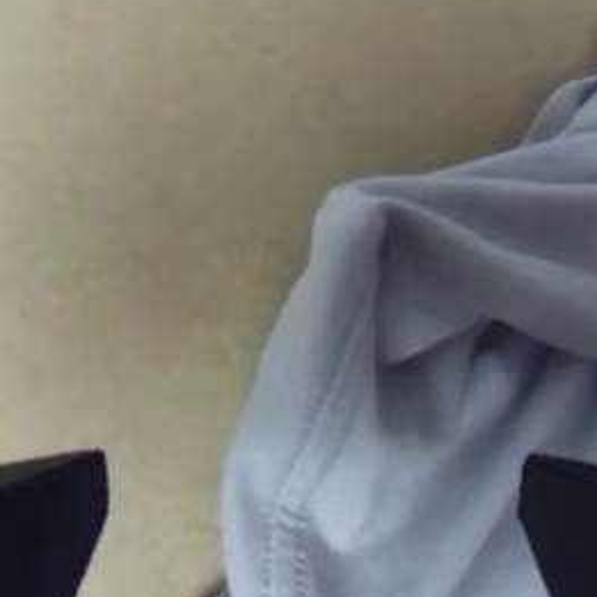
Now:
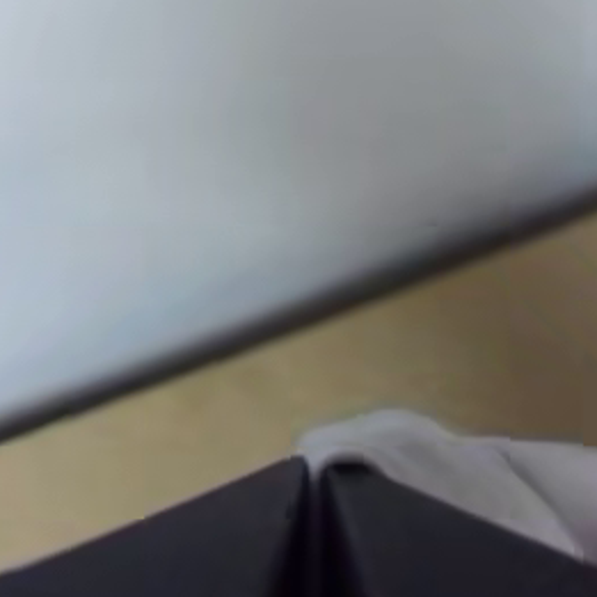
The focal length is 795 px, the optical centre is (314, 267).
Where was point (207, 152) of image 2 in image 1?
out of view
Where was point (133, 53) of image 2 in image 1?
out of view
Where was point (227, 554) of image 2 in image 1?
on the gripper
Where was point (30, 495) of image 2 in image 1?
out of view
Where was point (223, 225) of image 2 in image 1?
out of view
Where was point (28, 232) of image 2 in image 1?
out of view
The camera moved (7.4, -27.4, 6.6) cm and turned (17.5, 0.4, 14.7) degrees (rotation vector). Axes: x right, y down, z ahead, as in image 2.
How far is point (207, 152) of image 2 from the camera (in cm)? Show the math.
In image 1: out of view, so can't triangulate
Depth ≈ 31.1 cm
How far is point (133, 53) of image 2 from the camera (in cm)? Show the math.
In image 1: out of view, so can't triangulate
Depth ≈ 25.7 cm
